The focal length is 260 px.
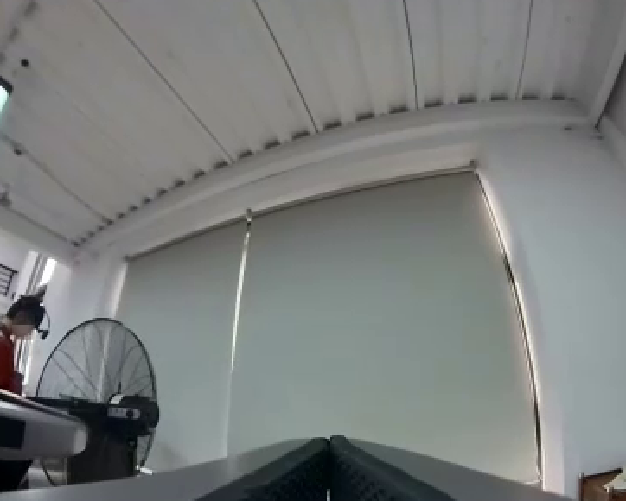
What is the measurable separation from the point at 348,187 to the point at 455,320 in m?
1.352

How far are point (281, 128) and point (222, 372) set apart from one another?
2.005m

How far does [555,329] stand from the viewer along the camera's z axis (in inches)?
39.30

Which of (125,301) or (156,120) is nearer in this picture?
(156,120)

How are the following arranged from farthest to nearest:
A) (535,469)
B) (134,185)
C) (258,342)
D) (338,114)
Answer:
1. (134,185)
2. (338,114)
3. (258,342)
4. (535,469)

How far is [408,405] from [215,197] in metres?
2.398

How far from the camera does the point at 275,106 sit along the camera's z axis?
6.585 ft

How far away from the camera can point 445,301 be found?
1.488 m

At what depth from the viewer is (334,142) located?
2.101 m

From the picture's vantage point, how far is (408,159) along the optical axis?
6.496ft

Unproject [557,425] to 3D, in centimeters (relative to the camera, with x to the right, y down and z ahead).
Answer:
(119.8, 78.9, 78.0)

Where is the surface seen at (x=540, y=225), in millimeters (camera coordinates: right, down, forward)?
(1372, -214, 1305)

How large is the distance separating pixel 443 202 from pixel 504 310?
0.900m

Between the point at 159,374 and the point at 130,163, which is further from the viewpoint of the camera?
the point at 130,163

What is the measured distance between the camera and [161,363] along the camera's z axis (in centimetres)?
199.9

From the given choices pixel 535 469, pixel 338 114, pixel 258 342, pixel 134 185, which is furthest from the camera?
pixel 134 185

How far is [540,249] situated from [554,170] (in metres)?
0.729

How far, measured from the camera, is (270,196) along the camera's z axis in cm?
229.6

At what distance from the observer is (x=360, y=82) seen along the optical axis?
1.831 metres

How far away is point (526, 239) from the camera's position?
4.256 feet

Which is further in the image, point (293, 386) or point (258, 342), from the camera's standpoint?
point (258, 342)

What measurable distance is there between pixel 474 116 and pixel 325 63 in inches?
46.17

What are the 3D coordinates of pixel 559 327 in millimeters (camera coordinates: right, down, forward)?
(1276, 338, 995)
